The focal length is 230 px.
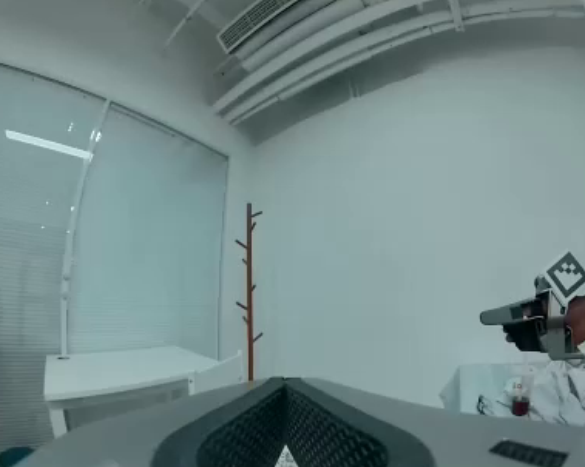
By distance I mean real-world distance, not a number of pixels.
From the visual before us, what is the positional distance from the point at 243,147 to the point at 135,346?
185.8cm

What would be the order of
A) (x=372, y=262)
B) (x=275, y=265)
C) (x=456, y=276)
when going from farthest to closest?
(x=275, y=265) → (x=372, y=262) → (x=456, y=276)

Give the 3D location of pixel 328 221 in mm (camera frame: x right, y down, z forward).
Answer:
(243, -87, 1600)

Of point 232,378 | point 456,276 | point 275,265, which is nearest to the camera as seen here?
point 232,378

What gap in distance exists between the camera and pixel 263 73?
156.9cm

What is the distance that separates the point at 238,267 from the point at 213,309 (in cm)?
41.1

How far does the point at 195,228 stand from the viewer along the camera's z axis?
5.290 feet

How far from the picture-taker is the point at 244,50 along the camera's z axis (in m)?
1.490

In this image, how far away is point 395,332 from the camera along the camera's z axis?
46.73 inches

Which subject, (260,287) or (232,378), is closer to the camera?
(232,378)

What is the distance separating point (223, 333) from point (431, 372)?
1441 millimetres

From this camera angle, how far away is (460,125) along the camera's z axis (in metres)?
1.216

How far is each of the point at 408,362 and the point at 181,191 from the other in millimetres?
1819

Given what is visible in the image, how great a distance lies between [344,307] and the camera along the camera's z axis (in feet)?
4.570

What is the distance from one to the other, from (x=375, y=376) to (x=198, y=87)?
2.527 m

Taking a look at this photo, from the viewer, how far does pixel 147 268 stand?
1274mm

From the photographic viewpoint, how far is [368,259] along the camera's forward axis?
4.537 feet

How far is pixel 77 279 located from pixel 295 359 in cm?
145.5

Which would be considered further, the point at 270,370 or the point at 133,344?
the point at 270,370

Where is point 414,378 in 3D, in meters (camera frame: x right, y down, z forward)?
(0.689, 0.776, 1.059)

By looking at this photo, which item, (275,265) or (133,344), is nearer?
(133,344)

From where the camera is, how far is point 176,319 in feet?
4.495

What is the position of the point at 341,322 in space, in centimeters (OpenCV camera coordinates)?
(31.6, 55.6, 137.9)
